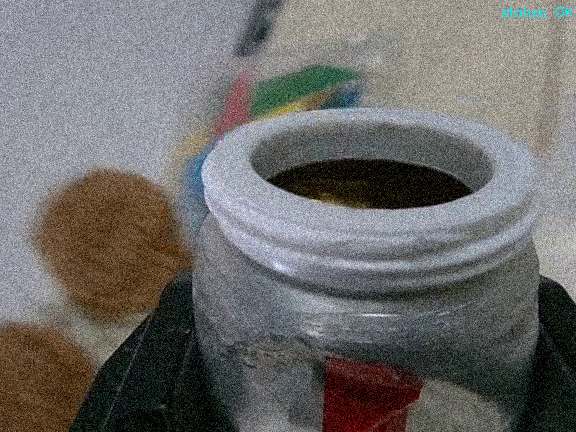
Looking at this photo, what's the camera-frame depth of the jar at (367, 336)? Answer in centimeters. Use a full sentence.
In camera coordinates, the jar at (367, 336) has a depth of 5.4 cm.
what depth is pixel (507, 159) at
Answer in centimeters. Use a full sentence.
The camera sees pixel (507, 159) at a depth of 6.3 cm.
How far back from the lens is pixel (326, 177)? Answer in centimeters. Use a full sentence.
The distance from the camera to pixel (326, 177) is 7.3 cm.
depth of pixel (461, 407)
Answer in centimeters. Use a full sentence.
Pixel (461, 407) has a depth from the camera of 5.9 cm.
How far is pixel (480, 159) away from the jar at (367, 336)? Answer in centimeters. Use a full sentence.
In the real scene, pixel (480, 159) and the jar at (367, 336) are separated by 3.1 cm, point to point.
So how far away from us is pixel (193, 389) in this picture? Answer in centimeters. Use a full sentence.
The depth at pixel (193, 389) is 6.6 cm.
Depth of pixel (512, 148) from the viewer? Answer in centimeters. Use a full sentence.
The depth at pixel (512, 148) is 6.4 cm.
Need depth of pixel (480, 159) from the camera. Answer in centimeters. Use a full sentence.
The z-distance from the camera to pixel (480, 159) is 6.5 cm.
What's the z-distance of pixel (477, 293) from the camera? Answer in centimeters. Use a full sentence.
Pixel (477, 293) is at a depth of 5.5 cm.
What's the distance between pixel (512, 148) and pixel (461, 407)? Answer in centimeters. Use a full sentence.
The Euclidean distance from pixel (512, 148) to pixel (461, 407) measures 3.7 cm.
